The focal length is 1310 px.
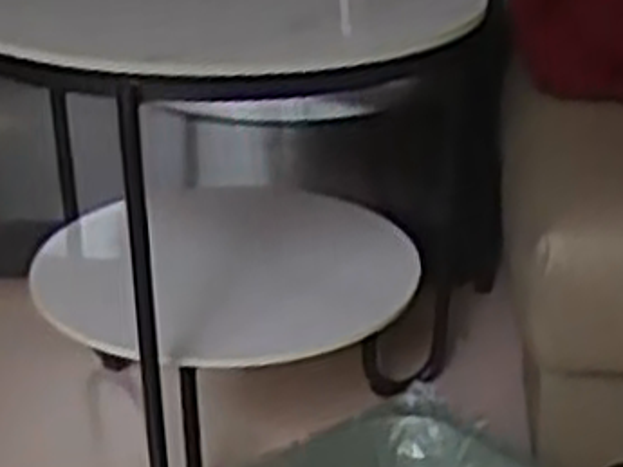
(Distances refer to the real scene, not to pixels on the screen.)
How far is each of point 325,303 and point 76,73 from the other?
1.209 ft

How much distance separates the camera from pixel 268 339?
4.049 ft

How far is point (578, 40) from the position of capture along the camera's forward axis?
49.15 inches

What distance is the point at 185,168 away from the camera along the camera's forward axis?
1.720 meters

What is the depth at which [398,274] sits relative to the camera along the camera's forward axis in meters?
1.317

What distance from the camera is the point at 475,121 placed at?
1.607m

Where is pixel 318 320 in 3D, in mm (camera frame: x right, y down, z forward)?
(7, 83, 1258)

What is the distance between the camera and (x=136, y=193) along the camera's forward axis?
1078 millimetres

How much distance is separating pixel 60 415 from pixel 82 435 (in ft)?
0.114

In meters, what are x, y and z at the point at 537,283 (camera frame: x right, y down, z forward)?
(0.180, 0.040, 1.040)

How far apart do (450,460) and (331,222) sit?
0.422 m

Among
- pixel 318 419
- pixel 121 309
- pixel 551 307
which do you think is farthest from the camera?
pixel 121 309

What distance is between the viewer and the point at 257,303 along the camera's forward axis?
4.163 feet

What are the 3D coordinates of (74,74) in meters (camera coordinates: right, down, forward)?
(-0.179, -0.120, 1.028)

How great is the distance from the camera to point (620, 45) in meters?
1.262

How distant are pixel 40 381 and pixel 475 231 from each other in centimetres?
56.6

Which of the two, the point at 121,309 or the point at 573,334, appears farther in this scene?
the point at 121,309

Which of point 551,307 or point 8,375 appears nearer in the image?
point 551,307

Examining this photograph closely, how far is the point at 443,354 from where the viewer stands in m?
1.555

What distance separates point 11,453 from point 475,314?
589 mm

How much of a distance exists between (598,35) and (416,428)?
1.399 feet

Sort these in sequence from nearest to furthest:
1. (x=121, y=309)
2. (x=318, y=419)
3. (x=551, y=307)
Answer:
(x=551, y=307) → (x=318, y=419) → (x=121, y=309)

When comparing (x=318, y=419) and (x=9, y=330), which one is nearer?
(x=318, y=419)
